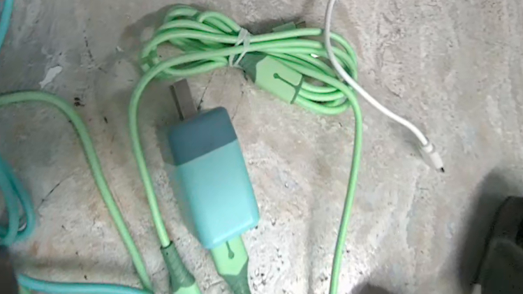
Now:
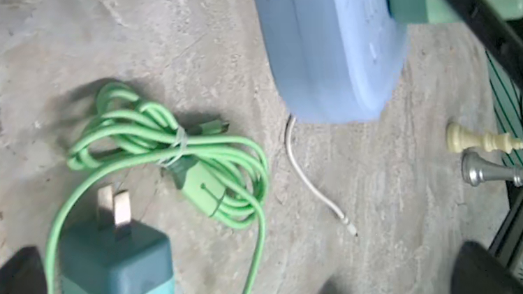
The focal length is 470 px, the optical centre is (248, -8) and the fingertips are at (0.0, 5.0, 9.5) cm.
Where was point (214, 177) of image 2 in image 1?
[287, 68]
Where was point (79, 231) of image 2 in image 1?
[168, 125]
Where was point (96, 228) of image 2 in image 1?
[180, 118]
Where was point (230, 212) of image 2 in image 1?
[314, 97]
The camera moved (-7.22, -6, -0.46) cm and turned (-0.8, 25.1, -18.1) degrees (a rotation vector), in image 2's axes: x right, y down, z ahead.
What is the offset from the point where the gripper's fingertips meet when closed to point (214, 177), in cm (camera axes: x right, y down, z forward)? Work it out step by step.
Same point in image 1: (287, 68)
Lens distortion: small
Corrected for the turn = (287, 68) rotated by (0.8, -25.1, 18.1) degrees = (50, 41)
Parallax in x = 50 - 214 = -164 px
Pixels from centre = 50 - 248 = -198 px
Depth = (focal length × move right - pixels from centre × move ahead) / parallax = (470 × (-7.22) - (-198) × (-0.46)) / (-164) = (-3393.4 - 91.08) / (-164) = -3484.48 / (-164) = 21.2 cm
Right of the camera ≈ -1.6 cm
Down from the camera ≈ 7.8 cm
Offset = (right, down, depth) - fingertips = (-1.6, 7.8, 21.2) - (0.0, 5.0, 9.5) = (-1.6, 2.8, 11.7) cm
Between the fingers? no
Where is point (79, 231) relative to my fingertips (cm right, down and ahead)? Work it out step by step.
Same point in image 1: (168, 125)
Lens distortion: small
Corrected for the turn = (168, 125) rotated by (0.8, -25.1, 18.1) degrees = (-123, 71)
Parallax in x = -123 - 79 = -202 px
Pixels from centre = -123 - 248 = -371 px
Depth = (focal length × move right - pixels from centre × move ahead) / parallax = (470 × (-7.22) - (-371) × (-0.46)) / (-202) = (-3393.4 - 170.66) / (-202) = -3564.06 / (-202) = 17.6 cm
Right of the camera ≈ -6.3 cm
Down from the camera ≈ 8.4 cm
Offset = (right, down, depth) - fingertips = (-6.3, 8.4, 17.6) - (0.0, 5.0, 9.5) = (-6.3, 3.4, 8.1) cm
Between the fingers? no
